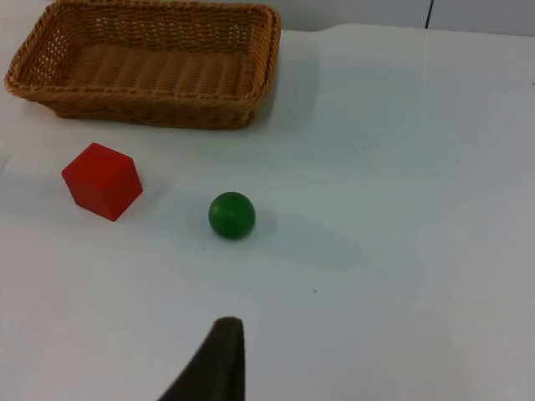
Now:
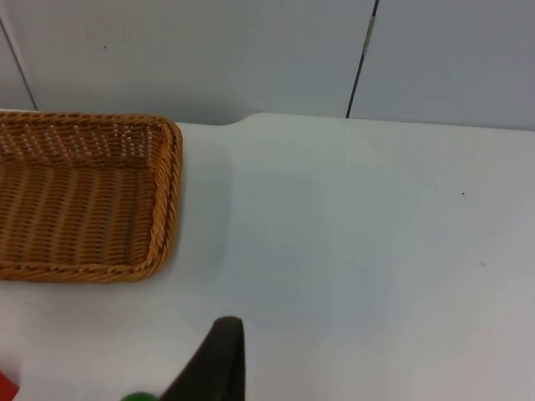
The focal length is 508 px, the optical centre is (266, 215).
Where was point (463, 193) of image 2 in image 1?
[534, 84]
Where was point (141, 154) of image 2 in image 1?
[244, 42]
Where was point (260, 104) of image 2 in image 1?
[347, 15]
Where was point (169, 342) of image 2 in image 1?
[262, 170]
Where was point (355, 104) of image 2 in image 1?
[433, 17]
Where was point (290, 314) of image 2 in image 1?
[367, 159]
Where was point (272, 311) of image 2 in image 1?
[352, 156]
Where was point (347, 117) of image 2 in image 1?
[426, 27]
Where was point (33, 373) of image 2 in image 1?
[153, 181]
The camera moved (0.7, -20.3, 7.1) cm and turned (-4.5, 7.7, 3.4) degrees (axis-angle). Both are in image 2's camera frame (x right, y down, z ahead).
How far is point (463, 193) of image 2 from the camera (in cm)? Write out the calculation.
In image 1: (534, 84)
Lens distortion: small
Without the rotation = (534, 84) rotated by (4.5, -7.7, -3.4) degrees = (448, 36)
Parallax in y = 36 - 193 = -157 px
Pixels from centre = 36 - 215 = -179 px
Depth = (focal length * move down - pixels from centre * move ahead) / parallax = (508 * (-20.3) - (-179) * 7.1) / (-157) = (-10312.4 - (-1270.9)) / (-157) = -9041.5 / (-157) = 57.6 cm
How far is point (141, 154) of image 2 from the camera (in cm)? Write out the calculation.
In image 1: (244, 42)
Lens distortion: small
Without the rotation = (244, 42) rotated by (4.5, -7.7, -3.4) degrees = (161, -3)
Parallax in y = -3 - 154 = -157 px
Pixels from centre = -3 - 215 = -218 px
Depth = (focal length * move down - pixels from centre * move ahead) / parallax = (508 * (-20.3) - (-218) * 7.1) / (-157) = (-10312.4 - (-1547.8)) / (-157) = -8764.6 / (-157) = 55.8 cm
